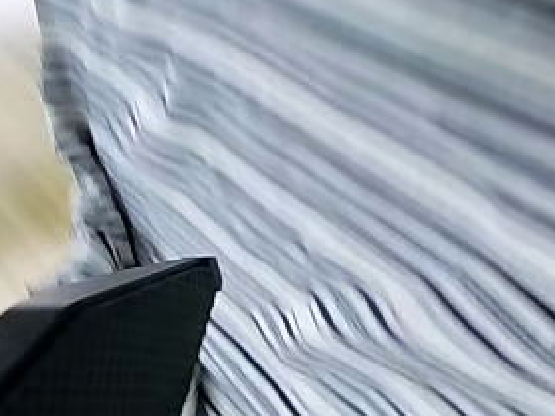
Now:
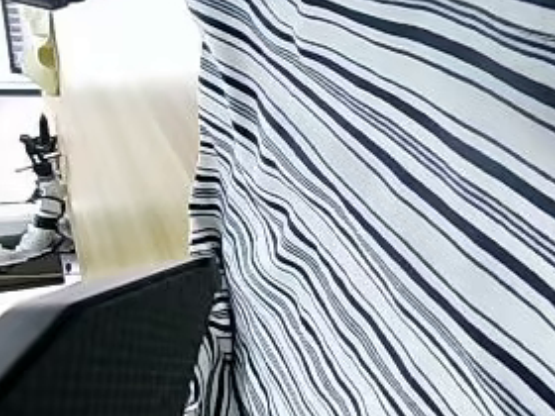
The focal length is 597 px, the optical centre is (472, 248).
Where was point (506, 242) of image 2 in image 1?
out of view
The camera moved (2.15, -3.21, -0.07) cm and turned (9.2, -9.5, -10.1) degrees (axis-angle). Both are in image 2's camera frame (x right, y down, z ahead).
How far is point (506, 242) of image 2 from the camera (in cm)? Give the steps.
Match in image 1: out of view, so can't triangulate
Depth ≈ 12.2 cm
